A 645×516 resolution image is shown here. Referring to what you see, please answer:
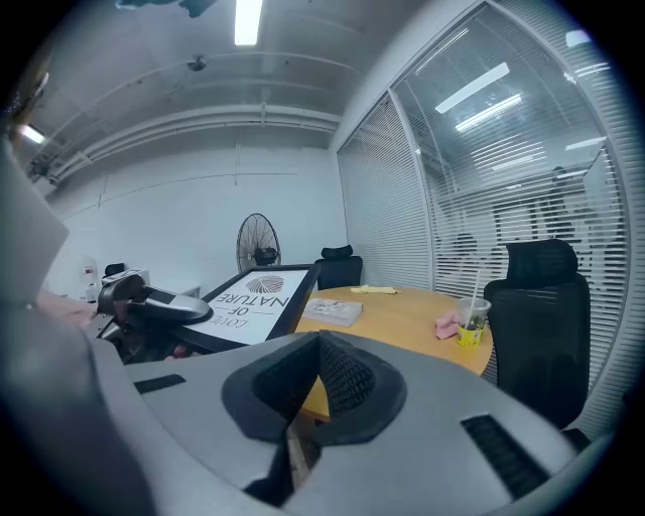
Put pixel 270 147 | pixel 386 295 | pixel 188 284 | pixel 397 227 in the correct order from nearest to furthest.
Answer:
1. pixel 386 295
2. pixel 397 227
3. pixel 188 284
4. pixel 270 147

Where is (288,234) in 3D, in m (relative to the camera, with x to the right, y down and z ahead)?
(-0.405, -0.255, 1.861)

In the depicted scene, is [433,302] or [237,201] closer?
[433,302]

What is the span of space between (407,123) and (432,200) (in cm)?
61.8

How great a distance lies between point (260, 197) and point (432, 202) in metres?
1.802

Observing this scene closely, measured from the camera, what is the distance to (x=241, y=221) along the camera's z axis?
5.604 ft

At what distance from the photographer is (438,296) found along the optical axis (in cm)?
67.9

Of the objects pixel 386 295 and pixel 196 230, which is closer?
pixel 386 295

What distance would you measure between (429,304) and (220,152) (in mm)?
2663

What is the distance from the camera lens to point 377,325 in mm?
518

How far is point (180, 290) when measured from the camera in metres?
1.452

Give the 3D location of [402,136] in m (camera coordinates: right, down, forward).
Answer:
(0.608, -0.885, 0.890)

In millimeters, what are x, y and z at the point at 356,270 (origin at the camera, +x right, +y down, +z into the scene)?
(355, 162, 1519)

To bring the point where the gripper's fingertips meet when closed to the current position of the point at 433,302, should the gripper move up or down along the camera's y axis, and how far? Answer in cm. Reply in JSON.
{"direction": "down", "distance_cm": 17.8}

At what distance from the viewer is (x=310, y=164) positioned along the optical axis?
197.1 centimetres

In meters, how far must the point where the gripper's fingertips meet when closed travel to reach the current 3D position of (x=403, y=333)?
0.477

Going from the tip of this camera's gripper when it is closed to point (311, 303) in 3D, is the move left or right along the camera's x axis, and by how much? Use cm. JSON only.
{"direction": "left", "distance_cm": 3.8}

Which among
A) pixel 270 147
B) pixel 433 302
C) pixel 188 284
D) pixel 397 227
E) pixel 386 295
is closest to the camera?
pixel 433 302

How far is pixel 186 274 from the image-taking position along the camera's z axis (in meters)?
1.490

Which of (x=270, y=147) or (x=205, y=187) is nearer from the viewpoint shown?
(x=205, y=187)

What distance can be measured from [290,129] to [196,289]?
256.6 centimetres

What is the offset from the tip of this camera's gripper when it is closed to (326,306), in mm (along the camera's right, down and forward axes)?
(28, 182, 557)

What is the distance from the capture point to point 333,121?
1629 mm

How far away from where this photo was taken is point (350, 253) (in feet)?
5.294

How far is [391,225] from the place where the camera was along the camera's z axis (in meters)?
1.162

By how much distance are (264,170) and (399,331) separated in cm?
216.5

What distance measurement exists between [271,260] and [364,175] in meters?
1.235
